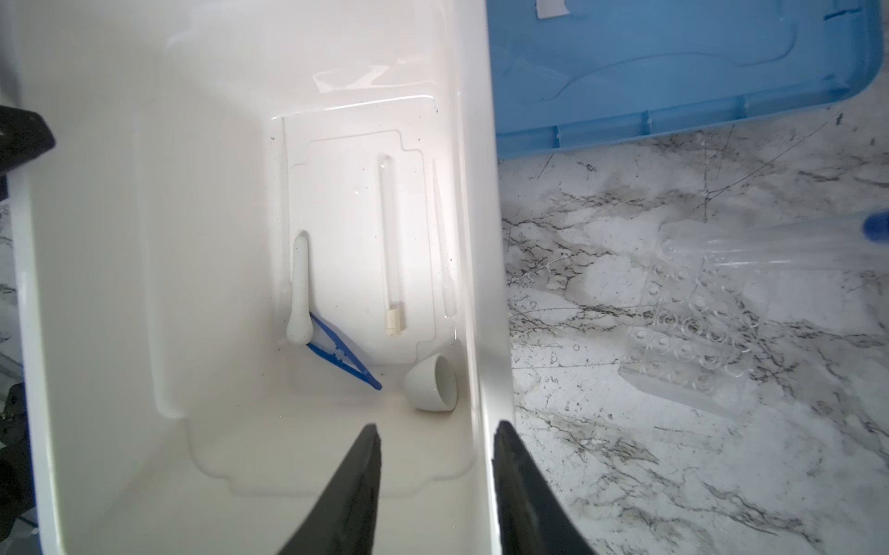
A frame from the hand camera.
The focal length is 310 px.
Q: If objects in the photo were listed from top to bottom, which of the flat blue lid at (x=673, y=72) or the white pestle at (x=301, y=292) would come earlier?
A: The flat blue lid.
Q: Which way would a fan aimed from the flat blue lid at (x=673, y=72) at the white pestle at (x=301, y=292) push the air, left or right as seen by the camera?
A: Left.
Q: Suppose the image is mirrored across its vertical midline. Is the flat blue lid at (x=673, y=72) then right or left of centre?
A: Left.
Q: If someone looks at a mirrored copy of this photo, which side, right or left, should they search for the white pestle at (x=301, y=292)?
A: Right.
